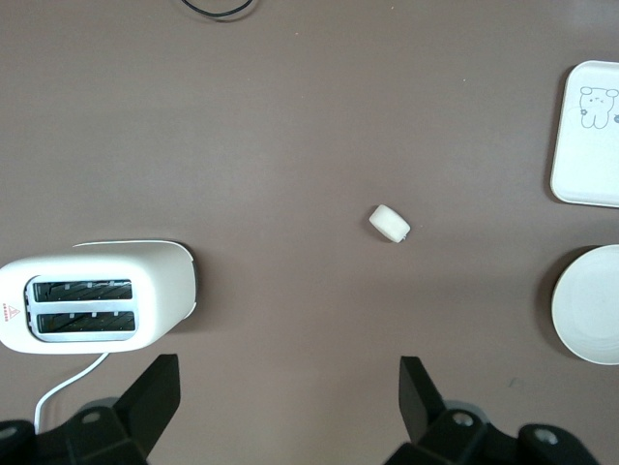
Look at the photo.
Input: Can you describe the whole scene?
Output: Several white items are spread over a plain grey-brown surface, with a toaster on the left and a round plate and a tray partly cut off on the right. A small white piece lies alone between them. Black gripper parts reach in from the bottom, and a dark cable curves in at the top.
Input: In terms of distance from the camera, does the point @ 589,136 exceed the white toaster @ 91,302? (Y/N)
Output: Y
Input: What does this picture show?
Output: A white two-slot toaster, a small white object, a round white plate and a white tray with a cartoon animal drawing sit on a grey-brown surface, with black gripper parts at the bottom edge.
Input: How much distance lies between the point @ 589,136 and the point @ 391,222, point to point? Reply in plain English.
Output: Between the point @ 589,136 and the point @ 391,222, the distance is 0.354 m.
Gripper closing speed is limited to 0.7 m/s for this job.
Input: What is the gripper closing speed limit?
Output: 0.7 m/s
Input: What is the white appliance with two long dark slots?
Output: A toaster
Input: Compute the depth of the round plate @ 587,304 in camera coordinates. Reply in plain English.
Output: The round plate @ 587,304 has a depth from the camera of 0.619 m.
